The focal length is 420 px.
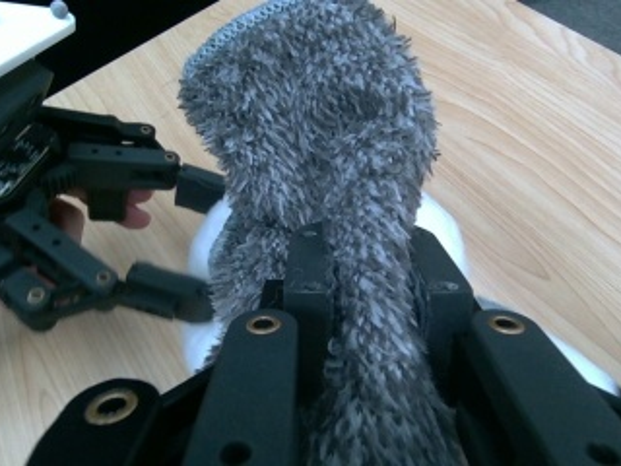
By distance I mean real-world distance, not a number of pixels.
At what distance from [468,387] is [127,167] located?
188 millimetres

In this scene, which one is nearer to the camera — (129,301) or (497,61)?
(129,301)

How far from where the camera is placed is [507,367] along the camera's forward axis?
6.0cm

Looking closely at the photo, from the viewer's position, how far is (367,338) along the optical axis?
76mm

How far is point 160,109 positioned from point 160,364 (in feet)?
0.718

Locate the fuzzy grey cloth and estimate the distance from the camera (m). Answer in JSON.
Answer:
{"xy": [323, 136], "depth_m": 0.107}

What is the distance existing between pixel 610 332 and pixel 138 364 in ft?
0.907

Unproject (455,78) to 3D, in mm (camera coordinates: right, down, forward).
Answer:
(116, -123, 332)

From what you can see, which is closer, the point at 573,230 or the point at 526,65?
the point at 573,230

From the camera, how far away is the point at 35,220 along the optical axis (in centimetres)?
16.9

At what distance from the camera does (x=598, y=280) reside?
0.790 ft

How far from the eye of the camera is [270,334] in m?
0.068

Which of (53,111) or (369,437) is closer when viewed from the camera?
(369,437)

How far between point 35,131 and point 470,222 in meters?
0.242

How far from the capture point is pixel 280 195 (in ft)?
0.353

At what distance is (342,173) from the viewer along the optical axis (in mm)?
96

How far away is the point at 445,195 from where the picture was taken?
0.932 ft

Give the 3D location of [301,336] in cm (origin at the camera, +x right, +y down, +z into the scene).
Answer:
(-0.2, 1.9, 7.7)
